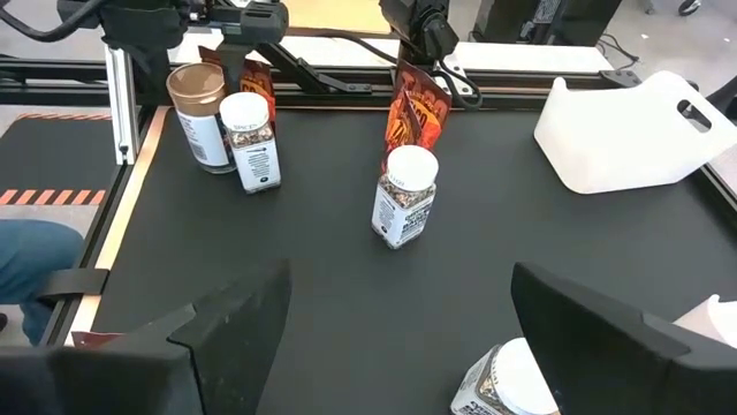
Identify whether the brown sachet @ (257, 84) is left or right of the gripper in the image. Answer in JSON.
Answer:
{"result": "left"}
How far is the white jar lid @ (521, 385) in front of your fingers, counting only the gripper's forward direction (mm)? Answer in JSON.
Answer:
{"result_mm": 78}
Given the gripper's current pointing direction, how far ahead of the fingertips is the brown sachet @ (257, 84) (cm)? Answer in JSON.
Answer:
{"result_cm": 31.3}
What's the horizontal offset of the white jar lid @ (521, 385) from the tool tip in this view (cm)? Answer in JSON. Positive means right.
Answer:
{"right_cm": 8.1}
